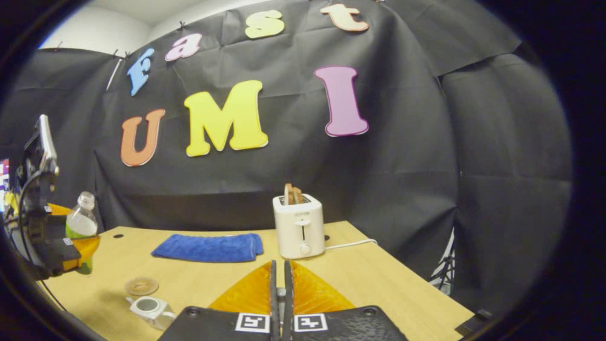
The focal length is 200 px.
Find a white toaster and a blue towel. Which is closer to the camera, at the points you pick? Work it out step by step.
White toaster: at (297, 217), depth ≈ 48.5 cm
Blue towel: at (239, 247), depth ≈ 59.8 cm
Compare the depths: 48.5 < 59.8
Closer to the camera: white toaster
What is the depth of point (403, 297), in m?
0.256
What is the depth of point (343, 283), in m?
0.358
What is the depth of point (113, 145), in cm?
82.5
